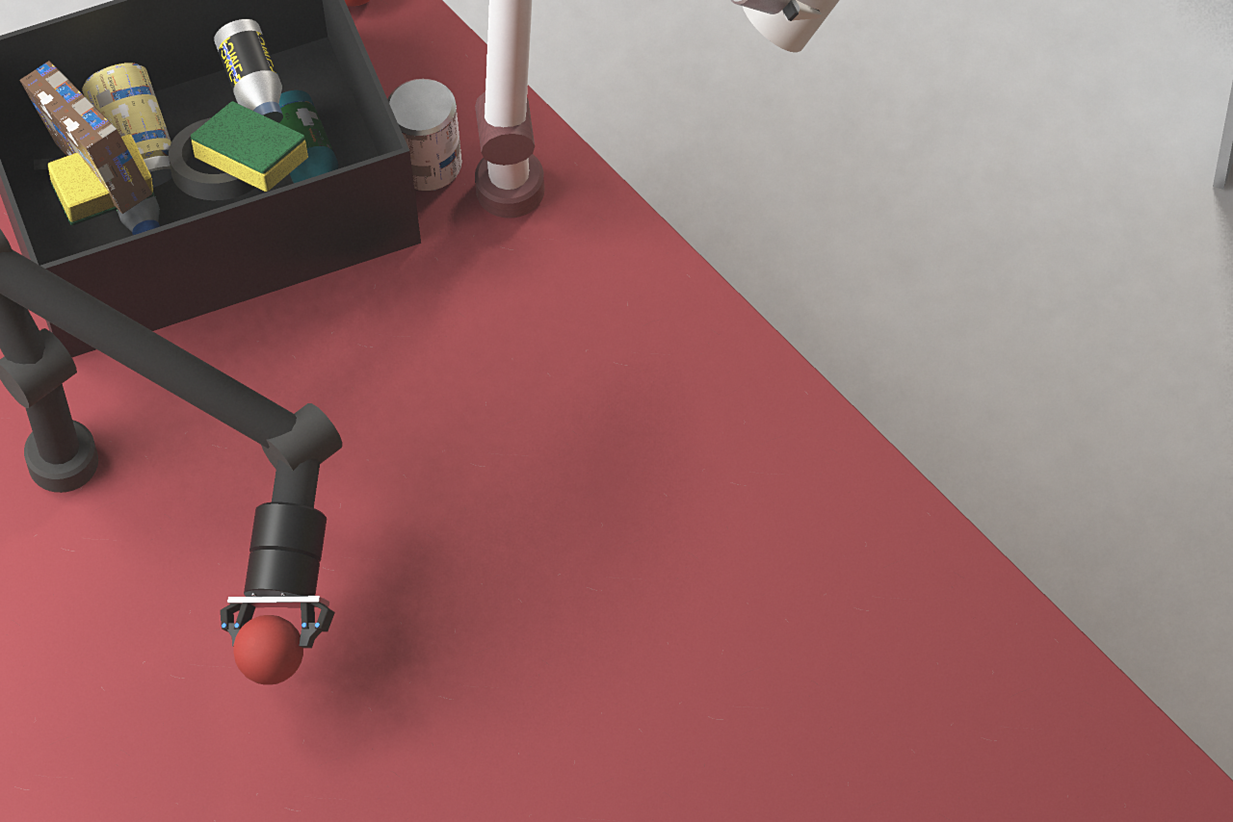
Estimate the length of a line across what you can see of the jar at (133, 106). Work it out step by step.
Actual span ≈ 11.0 cm
Edge pixels: (105, 69), (168, 152)
Span in pixels = √((168 − 105)² + (152 − 69)²) = 104 px
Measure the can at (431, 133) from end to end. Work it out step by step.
Actual span ≈ 12.1 cm
Edge pixels: (415, 80), (446, 184)
Span in pixels = √((446 − 415)² + (184 − 80)²) = 109 px
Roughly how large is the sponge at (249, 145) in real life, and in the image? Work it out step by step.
Actual span ≈ 10.9 cm
Edge pixels: (205, 124), (295, 168)
Span in pixels = √((295 − 205)² + (168 − 124)²) = 100 px
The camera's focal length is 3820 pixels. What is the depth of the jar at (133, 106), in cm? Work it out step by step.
Depth = focal length × actual span / span in pixels = 3820 × 11.0 / 104 = 404.0 cm
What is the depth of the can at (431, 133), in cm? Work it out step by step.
Depth = focal length × actual span / span in pixels = 3820 × 12.1 / 109 = 424.1 cm
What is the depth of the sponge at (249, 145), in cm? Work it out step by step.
Depth = focal length × actual span / span in pixels = 3820 × 10.9 / 100 = 416.4 cm
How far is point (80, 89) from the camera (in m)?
4.120
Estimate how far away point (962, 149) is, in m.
4.867
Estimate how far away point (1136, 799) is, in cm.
370.1
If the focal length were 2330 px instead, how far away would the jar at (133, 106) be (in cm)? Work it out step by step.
Depth = focal length × actual span / span in pixels = 2330 × 11.0 / 104 = 246.4 cm
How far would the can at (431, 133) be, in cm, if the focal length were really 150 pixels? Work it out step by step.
Depth = focal length × actual span / span in pixels = 150 × 12.1 / 109 = 16.7 cm
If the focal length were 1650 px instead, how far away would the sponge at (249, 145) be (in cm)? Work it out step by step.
Depth = focal length × actual span / span in pixels = 1650 × 10.9 / 100 = 179.8 cm
